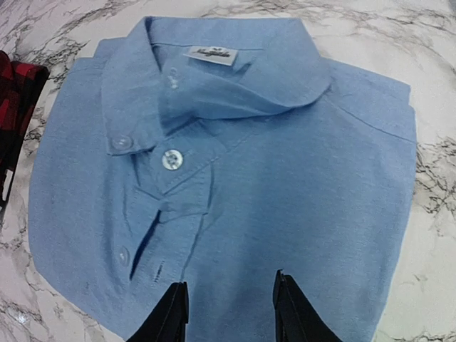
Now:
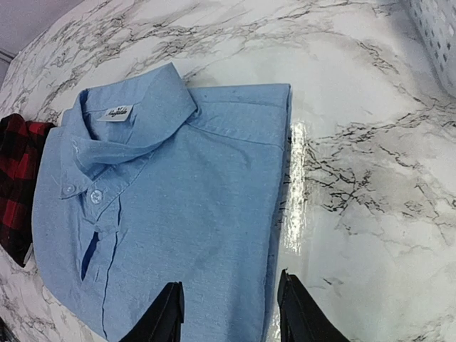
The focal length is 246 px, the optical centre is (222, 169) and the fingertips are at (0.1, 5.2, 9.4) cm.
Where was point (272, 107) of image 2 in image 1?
[403, 103]
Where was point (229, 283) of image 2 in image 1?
[352, 283]
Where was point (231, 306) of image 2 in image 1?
[348, 307]
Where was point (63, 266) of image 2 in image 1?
[81, 251]
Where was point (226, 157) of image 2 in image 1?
[360, 142]
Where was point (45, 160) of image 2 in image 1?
[65, 98]
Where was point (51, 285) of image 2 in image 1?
[51, 271]
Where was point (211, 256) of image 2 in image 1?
[336, 251]
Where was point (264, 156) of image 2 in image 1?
[401, 150]
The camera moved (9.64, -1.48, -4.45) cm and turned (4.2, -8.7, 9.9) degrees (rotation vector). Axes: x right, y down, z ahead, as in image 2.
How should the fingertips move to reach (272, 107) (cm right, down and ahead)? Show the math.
Match in image 1: (403, 103)
Lens distortion: too large to triangulate
Estimated depth ≈ 15.7 cm
Right of the camera ≈ 3.3 cm
Down from the camera ≈ -4.1 cm
Offset = (right, down, depth) - fingertips = (3.3, -4.1, 15.7) - (0.1, 5.2, 9.4) = (3.2, -9.3, 6.3) cm
Between the fingers? no
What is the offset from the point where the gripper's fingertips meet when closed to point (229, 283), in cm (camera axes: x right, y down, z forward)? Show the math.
Match in image 1: (352, 283)
Lens distortion: too large to triangulate
Estimated depth ≈ 14.2 cm
Right of the camera ≈ 0.5 cm
Down from the camera ≈ 7.2 cm
Offset = (right, down, depth) - fingertips = (0.5, 7.2, 14.2) - (0.1, 5.2, 9.4) = (0.4, 2.0, 4.8) cm
Between the fingers? no
